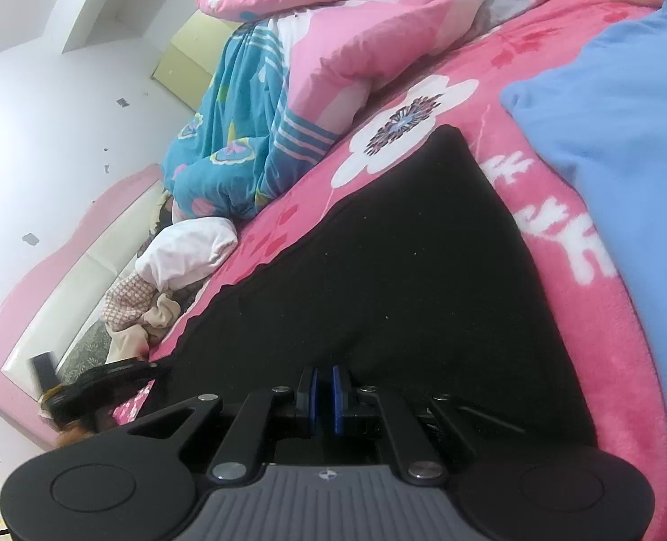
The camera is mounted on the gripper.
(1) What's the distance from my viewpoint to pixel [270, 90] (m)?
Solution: 0.636
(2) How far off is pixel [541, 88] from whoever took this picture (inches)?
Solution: 6.3
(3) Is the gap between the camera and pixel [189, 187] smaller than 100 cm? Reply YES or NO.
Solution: YES
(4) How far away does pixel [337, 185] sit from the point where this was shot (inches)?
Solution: 16.7
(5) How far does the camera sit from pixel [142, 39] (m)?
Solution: 2.037
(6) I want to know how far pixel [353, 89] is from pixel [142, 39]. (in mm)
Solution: 2846
